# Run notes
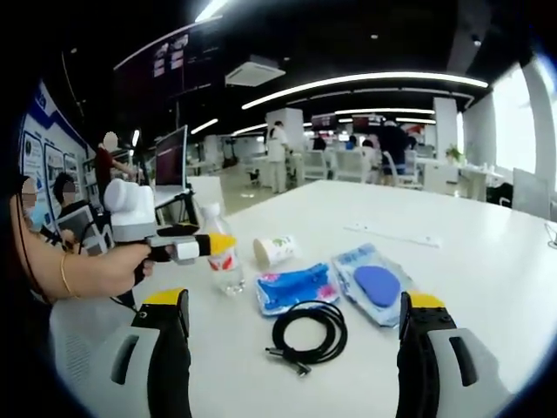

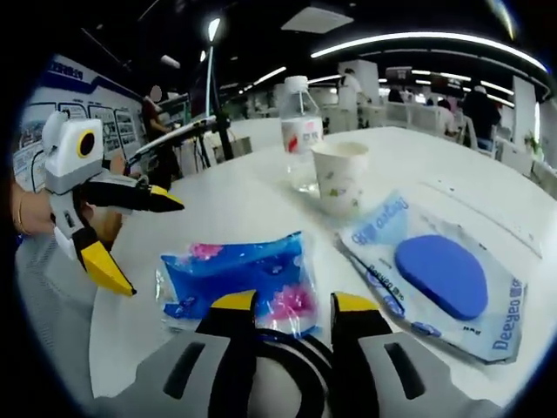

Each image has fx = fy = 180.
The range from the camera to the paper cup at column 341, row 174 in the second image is 18.2 centimetres.
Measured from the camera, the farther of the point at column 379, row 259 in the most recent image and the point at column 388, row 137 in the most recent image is the point at column 388, row 137 in the most recent image.
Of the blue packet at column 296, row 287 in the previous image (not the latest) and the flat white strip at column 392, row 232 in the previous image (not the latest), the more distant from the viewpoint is the flat white strip.
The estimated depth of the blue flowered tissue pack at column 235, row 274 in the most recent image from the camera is 13.3 centimetres.
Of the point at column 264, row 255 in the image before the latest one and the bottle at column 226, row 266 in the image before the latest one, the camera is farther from the point at column 264, row 255 in the image before the latest one.
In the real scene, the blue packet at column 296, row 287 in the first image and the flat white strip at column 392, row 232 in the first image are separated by 33.9 centimetres, point to point.
